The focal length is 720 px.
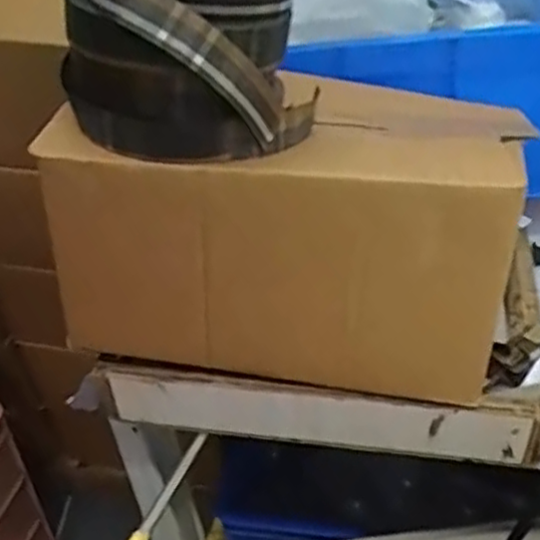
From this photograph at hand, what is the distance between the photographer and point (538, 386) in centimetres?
58.5

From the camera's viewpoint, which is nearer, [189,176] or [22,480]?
[189,176]

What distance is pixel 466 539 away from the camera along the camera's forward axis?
83.5 cm

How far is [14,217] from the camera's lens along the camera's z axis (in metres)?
1.18

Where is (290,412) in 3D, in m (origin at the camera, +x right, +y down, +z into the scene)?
(0.018, 0.124, 0.620)

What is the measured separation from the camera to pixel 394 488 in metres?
0.95

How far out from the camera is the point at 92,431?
150.5 cm

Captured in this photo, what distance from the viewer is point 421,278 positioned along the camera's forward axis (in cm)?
54.5

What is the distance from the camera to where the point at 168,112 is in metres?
0.51

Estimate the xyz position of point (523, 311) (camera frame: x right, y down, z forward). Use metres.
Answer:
(0.240, 0.039, 0.678)

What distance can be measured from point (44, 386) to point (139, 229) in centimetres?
86.4

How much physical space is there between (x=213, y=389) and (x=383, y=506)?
0.43 m

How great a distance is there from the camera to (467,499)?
958mm

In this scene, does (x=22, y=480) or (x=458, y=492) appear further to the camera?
(x=22, y=480)

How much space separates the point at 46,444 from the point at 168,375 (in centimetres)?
95.3

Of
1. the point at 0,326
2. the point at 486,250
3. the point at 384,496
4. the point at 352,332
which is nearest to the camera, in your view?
the point at 486,250

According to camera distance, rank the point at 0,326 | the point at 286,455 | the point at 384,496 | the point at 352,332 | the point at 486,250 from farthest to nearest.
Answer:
the point at 0,326 → the point at 286,455 → the point at 384,496 → the point at 352,332 → the point at 486,250

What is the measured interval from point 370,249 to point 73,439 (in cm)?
113.3

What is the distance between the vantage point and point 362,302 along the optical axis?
1.855 ft

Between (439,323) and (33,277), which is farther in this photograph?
(33,277)

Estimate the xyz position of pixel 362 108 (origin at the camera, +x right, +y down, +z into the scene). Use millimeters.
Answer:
(82, -144, 642)

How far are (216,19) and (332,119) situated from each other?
0.561ft
